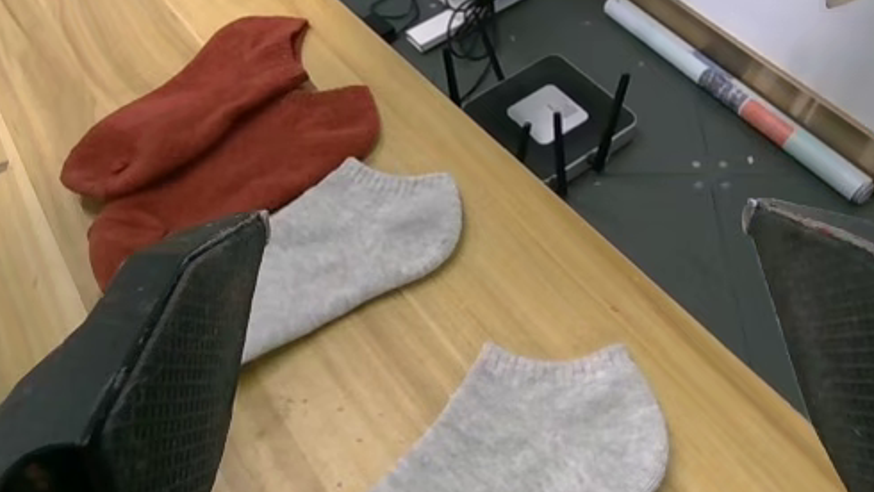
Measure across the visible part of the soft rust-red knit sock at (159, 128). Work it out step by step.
Real size ≈ 18.3 cm
Opposite edges: (74, 189), (305, 25)
Size in the image = √((305 − 74)² + (189 − 25)²) = 283 px
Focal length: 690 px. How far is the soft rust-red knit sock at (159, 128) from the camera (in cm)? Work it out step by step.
Distance from the camera = focal length × real size ÷ size in the image = 690 × 18.3 ÷ 283 = 44.6 cm
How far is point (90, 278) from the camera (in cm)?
37.7
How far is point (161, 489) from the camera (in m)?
0.068
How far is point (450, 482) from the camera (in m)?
0.280
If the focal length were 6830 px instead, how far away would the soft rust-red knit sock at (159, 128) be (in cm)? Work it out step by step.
Distance from the camera = focal length × real size ÷ size in the image = 6830 × 18.3 ÷ 283 = 441.7 cm
